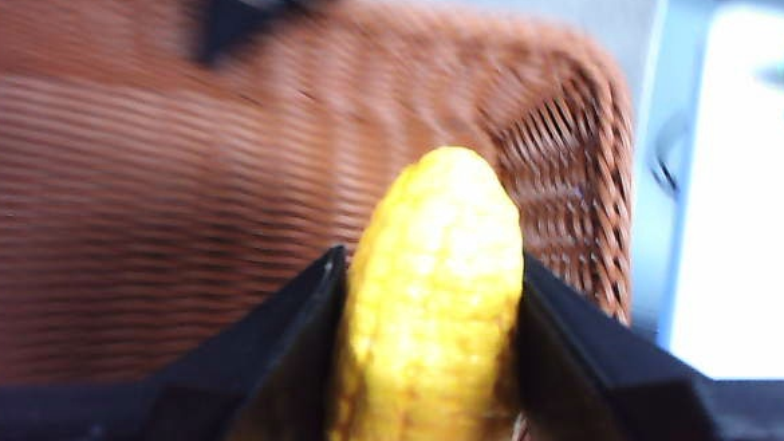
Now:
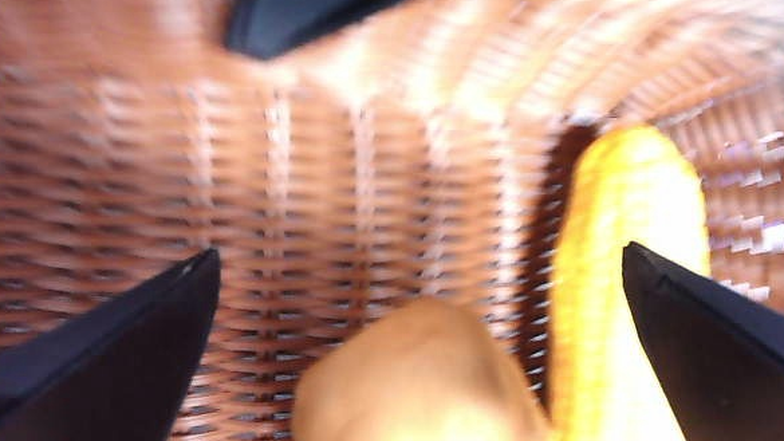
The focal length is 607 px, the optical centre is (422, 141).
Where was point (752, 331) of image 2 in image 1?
on the gripper
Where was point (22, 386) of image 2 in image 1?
on the gripper
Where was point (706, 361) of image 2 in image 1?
on the gripper
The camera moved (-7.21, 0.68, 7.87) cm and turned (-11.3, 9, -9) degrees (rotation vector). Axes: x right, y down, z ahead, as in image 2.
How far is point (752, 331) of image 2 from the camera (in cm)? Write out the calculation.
Match in image 1: it moves with the camera, so can't triangulate
Depth ≈ 9.1 cm
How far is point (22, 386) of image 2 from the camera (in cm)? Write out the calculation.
Match in image 1: it moves with the camera, so can't triangulate
Depth ≈ 7.7 cm
